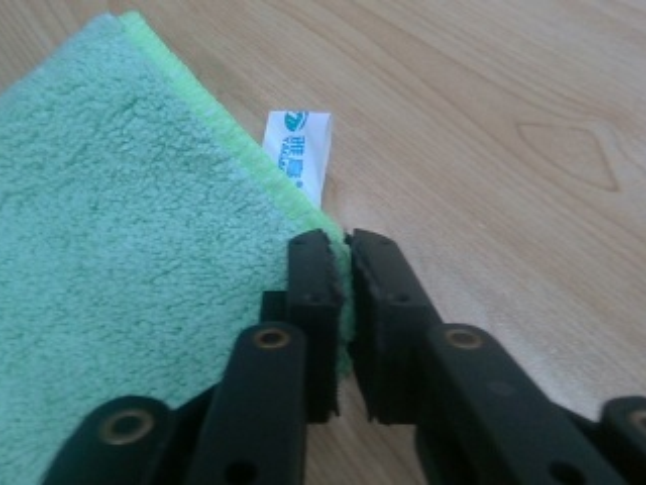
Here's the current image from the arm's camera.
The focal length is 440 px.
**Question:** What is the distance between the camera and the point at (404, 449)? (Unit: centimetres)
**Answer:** 9.9 centimetres

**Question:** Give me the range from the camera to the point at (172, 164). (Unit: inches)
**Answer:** 4.4 inches

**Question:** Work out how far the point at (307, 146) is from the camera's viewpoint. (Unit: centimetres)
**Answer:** 12.0 centimetres

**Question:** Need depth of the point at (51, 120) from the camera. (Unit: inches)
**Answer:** 4.6 inches

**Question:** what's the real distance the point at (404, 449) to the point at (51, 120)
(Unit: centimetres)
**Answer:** 12.4 centimetres

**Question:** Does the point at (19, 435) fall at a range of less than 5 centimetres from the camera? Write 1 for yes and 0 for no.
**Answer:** 0

